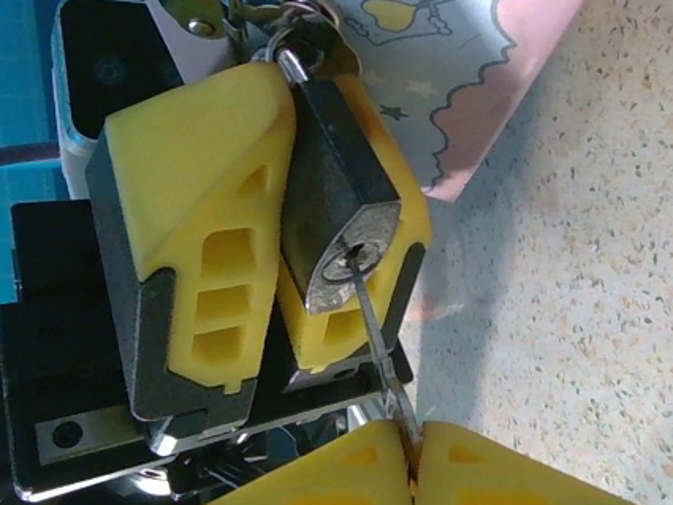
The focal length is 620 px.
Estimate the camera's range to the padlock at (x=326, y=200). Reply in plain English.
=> The depth of the padlock at (x=326, y=200) is 4.0 in.
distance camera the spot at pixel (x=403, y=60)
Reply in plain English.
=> The spot at pixel (x=403, y=60) is at a depth of 4.3 in.
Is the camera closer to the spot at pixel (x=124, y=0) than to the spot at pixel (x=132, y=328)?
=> no
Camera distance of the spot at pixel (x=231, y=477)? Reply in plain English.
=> The photo places the spot at pixel (x=231, y=477) at a depth of 7.6 in.
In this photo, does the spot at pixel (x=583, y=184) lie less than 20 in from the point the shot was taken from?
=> yes
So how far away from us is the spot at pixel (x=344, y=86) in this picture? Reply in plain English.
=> The camera sees the spot at pixel (x=344, y=86) at a depth of 4.2 in.
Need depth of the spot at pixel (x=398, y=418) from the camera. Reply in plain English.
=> The camera sees the spot at pixel (x=398, y=418) at a depth of 3.6 in.
